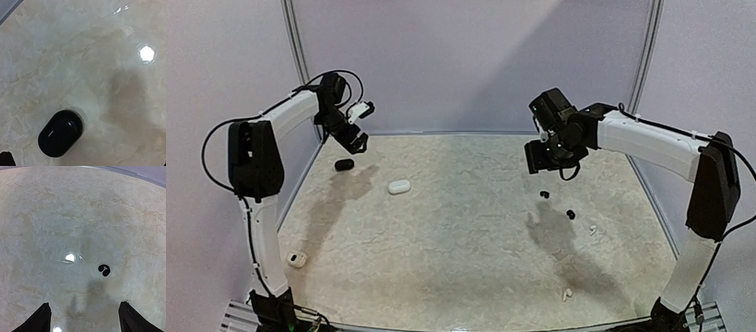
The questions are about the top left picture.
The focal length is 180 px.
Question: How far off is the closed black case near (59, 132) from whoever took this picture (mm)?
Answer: Estimated at 200 millimeters.

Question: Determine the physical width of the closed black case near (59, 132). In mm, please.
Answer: Roughly 39 millimeters.

